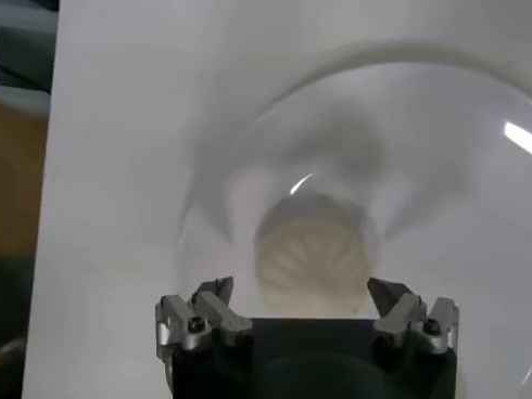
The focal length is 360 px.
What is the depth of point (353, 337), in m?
0.157
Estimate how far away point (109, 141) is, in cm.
26.2
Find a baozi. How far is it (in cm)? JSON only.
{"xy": [314, 255], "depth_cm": 25.3}
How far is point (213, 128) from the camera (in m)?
0.260
